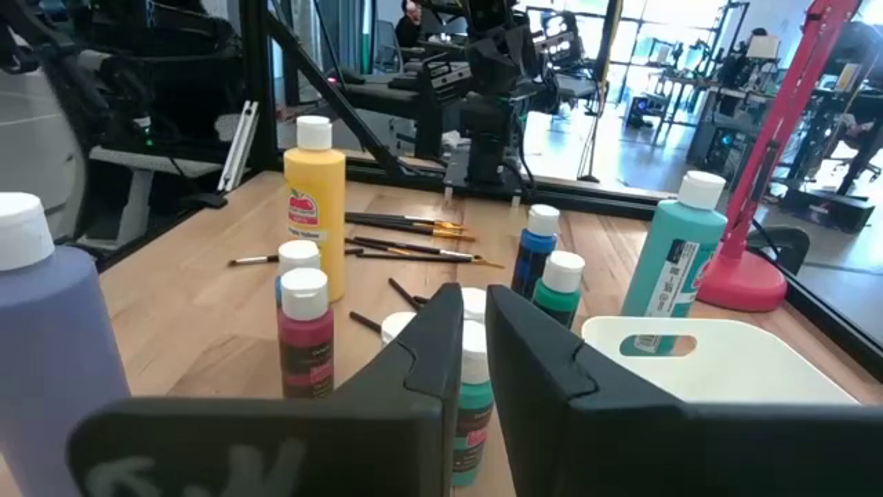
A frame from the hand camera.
Where is the white bin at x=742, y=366 left-right relative to the gripper fingers, and how far? Answer: 0.202 m right
The gripper tips — how far from the white cap at x=25, y=236? Answer: 0.178 m
Tell me whether the yellow bottle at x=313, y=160 sits left of the fingers. Answer: yes
fingertips to the white bin, forward component along the gripper's axis only? Answer: 0.167 m
Distance from the jaw tips to the yellow bottle along the approach axis? Answer: 0.257 m
